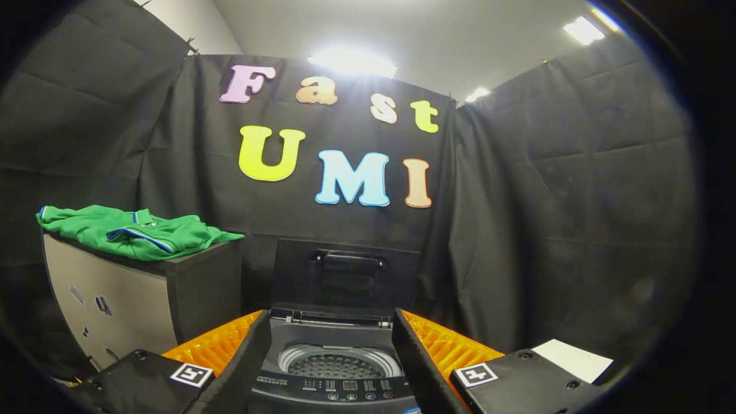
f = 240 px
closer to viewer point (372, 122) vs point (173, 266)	Point (173, 266).
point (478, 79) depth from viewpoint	90.8 inches.
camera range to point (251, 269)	37.9 inches.
